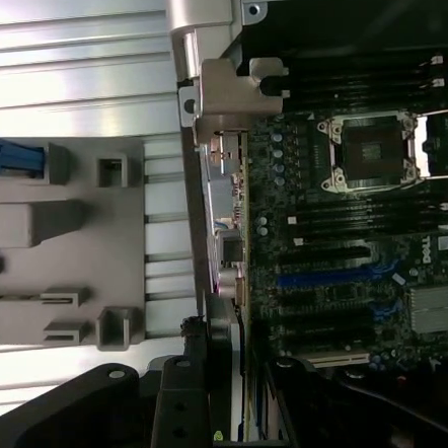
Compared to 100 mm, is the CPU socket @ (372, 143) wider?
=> No.
